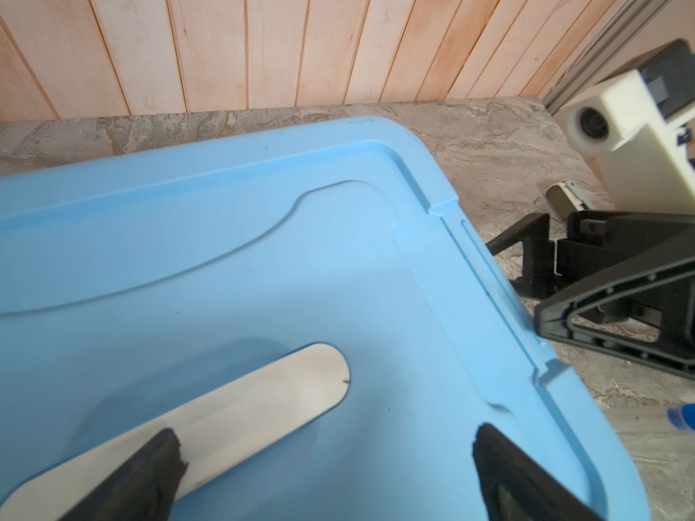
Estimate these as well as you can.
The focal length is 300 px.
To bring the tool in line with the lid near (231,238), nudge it left.
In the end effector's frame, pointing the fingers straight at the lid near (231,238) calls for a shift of 4.1 cm left and 4.0 cm up.
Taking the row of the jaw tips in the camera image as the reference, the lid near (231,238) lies above it.
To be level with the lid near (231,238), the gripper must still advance 6.8 cm.
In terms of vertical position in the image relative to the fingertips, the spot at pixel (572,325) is further up.
